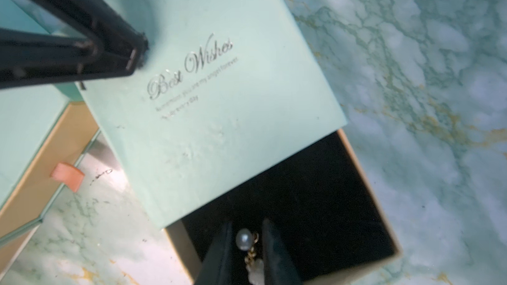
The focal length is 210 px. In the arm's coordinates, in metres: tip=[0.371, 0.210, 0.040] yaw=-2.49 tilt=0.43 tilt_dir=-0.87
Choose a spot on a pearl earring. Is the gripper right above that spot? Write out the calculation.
Pearl earring: at (244, 237)
Spot straight below the gripper: (242, 233)
Error right in the picture ≈ 0.001 m
Error up in the picture ≈ -0.002 m
Picture right, in the arm's axes = (cos(yaw), sin(yaw)) = (cos(-2.49), sin(-2.49)) = (-0.795, -0.606)
Picture up, in the arm's axes = (-sin(yaw), cos(yaw)) = (0.606, -0.795)
Move = error right × picture right + error up × picture up = 0.001 × (-0.795, -0.606) + (-0.002) × (0.606, -0.795) = (-0.002, 0.001) m
Target = tip + move = (0.371, 0.210) + (-0.002, 0.001) = (0.369, 0.211) m
Distance to move = √((-0.002)² + 0.001²) = 0.002 m
Lined up (within 0.02 m)? 0.002 < 0.02, so yes
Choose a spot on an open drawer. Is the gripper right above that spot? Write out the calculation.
Open drawer: at (334, 206)
Spot straight below the gripper: (242, 233)
Error right in the picture ≈ 0.040 m
Error up in the picture ≈ 0.014 m
Picture right, in the arm's axes = (cos(yaw), sin(yaw)) = (cos(-2.49), sin(-2.49)) = (-0.795, -0.606)
Picture up, in the arm's axes = (-sin(yaw), cos(yaw)) = (0.606, -0.795)
Move = error right × picture right + error up × picture up = 0.040 × (-0.795, -0.606) + 0.014 × (0.606, -0.795) = (-0.023, -0.035) m
Target = tip + move = (0.371, 0.210) + (-0.023, -0.035) = (0.348, 0.175) m
Distance to move = √((-0.023)² + (-0.035)²) = 0.042 m
Lined up (within 0.02 m)? 0.042 ≥ 0.02, so no
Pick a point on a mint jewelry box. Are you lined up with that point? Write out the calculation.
Mint jewelry box: at (205, 112)
Spot straight below the gripper: (242, 233)
Error right in the picture ≈ -0.015 m
Error up in the picture ≈ 0.052 m
Picture right, in the arm's axes = (cos(yaw), sin(yaw)) = (cos(-2.49), sin(-2.49)) = (-0.795, -0.606)
Picture up, in the arm's axes = (-sin(yaw), cos(yaw)) = (0.606, -0.795)
Move = error right × picture right + error up × picture up = -0.015 × (-0.795, -0.606) + 0.052 × (0.606, -0.795) = (0.043, -0.032) m
Target = tip + move = (0.371, 0.210) + (0.043, -0.032) = (0.414, 0.178) m
Distance to move = √(0.043² + (-0.032)²) = 0.054 m
Lined up (within 0.02 m)? 0.054 ≥ 0.02, so no
